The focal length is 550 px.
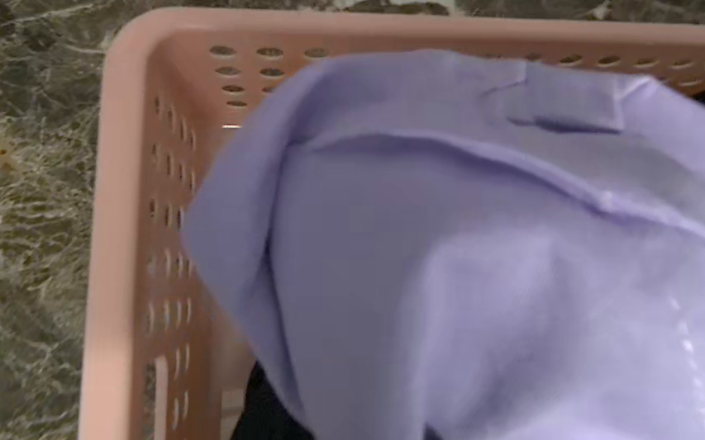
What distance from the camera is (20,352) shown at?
0.224 m

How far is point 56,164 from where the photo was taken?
232mm

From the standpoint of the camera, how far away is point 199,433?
213 mm

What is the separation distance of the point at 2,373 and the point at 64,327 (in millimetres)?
25

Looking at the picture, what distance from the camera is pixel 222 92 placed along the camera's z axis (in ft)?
0.671

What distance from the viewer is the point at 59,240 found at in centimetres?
22.9

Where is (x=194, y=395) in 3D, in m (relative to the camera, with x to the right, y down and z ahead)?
(-0.055, 0.057, 0.210)

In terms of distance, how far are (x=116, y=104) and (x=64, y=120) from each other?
96 millimetres

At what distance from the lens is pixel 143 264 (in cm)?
15.9

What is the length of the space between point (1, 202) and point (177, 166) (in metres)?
0.086

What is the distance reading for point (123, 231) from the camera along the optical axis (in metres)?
0.152

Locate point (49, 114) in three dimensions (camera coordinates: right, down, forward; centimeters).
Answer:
(-12.3, -4.2, 23.4)

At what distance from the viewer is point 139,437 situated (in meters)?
0.157

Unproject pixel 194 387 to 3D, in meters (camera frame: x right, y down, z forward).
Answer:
(-0.055, 0.055, 0.210)

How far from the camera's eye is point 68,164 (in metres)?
0.232
